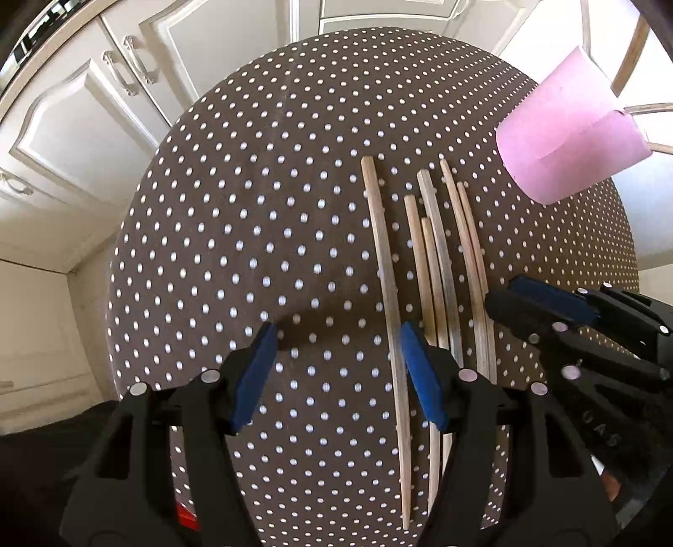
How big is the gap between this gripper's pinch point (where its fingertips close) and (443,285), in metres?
0.061

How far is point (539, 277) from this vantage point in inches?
5.58

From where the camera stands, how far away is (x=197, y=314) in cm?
11.9

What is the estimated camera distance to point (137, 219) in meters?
0.123

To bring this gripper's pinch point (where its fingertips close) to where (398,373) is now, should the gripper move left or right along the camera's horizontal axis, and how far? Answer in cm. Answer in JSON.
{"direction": "right", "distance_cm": 3.1}

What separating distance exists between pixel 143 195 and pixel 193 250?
5.7 cm

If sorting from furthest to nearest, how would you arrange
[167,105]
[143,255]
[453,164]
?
[167,105]
[453,164]
[143,255]

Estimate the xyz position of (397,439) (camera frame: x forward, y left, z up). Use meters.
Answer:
(0.116, -0.033, -0.099)

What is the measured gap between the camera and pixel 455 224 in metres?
0.140

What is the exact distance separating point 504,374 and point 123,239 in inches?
10.07

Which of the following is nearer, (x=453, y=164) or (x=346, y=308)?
(x=346, y=308)

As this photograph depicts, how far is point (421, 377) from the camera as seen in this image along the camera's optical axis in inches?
3.31

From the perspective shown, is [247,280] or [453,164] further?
[453,164]

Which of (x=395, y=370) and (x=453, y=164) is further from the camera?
(x=453, y=164)

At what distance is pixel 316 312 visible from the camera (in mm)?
125

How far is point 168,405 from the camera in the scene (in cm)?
5.9

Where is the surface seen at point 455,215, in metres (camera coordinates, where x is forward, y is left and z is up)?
(0.140, -0.069, 0.026)

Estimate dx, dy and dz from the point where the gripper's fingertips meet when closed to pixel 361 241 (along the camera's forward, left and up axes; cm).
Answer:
(0.2, -1.2, 4.4)

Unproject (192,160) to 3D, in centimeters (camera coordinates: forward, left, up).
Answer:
(13.2, 8.9, 6.1)

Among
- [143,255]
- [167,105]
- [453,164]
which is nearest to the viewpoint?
[143,255]

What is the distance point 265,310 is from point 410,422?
0.099 meters

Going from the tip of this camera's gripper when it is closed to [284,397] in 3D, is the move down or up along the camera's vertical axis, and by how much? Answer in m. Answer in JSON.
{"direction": "down", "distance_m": 0.034}

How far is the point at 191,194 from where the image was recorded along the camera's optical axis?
129mm

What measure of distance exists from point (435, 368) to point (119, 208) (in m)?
0.943

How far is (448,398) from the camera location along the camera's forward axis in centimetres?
6.5

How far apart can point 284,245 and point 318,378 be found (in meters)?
0.069

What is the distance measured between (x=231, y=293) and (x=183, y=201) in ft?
0.201
